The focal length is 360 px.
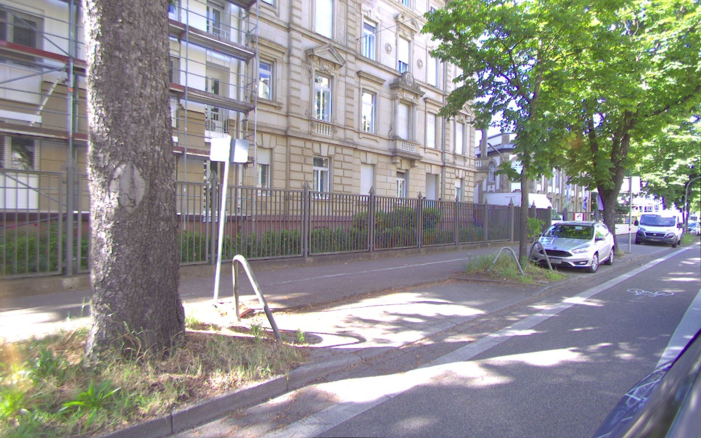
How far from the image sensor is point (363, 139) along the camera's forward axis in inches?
767

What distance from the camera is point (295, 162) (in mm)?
16353

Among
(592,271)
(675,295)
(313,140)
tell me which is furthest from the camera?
(313,140)

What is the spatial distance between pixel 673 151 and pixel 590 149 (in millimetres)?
13601

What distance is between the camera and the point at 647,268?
37.6ft

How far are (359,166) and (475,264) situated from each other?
990 centimetres

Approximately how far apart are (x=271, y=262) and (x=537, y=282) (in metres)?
6.21

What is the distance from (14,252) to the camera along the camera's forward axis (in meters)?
6.09

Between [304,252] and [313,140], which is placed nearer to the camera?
[304,252]

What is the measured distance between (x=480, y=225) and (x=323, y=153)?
312 inches

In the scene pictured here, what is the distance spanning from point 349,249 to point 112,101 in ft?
27.5

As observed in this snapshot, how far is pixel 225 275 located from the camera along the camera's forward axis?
786 cm

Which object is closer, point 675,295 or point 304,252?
point 675,295

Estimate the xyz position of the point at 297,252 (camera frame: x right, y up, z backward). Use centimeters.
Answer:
(-134, -100, -1007)

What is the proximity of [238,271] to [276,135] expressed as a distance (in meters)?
8.86

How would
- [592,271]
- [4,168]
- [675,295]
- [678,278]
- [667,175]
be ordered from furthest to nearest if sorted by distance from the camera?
[667,175] → [592,271] → [678,278] → [675,295] → [4,168]

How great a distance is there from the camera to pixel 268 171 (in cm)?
1601

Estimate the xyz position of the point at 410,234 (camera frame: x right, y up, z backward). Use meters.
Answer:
(2.33, -0.68, -12.97)

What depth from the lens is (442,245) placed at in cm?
1409

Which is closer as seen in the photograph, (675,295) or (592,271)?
(675,295)

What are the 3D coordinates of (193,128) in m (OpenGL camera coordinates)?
(-5.64, 3.09, -13.45)

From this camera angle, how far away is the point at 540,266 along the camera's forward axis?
1026 cm

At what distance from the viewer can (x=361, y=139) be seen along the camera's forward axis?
63.4ft
